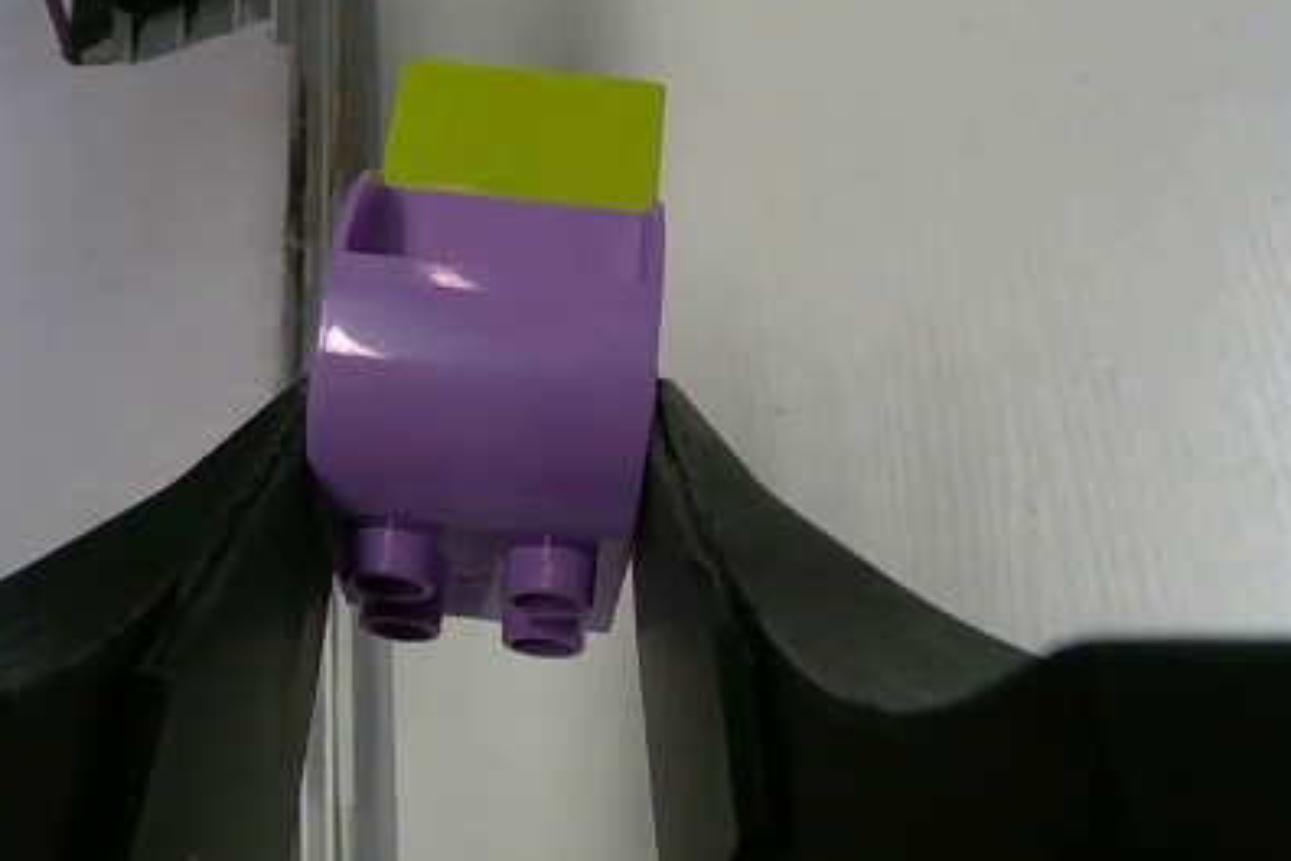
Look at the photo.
is the purple brick located at [487, 337] thinner than 6.6 centimetres across
Yes

Order the purple brick located at [487, 337] and the lime green curved plastic brick located at [529, 135] by distance to the camera: which is closest?
Should be the purple brick.

The lime green curved plastic brick located at [529, 135] — how long is it in centimeters?
Estimated 3.1 centimetres.

Longest side of the purple brick located at [487, 337] — how long in centimeters?
About 4.6 centimetres.

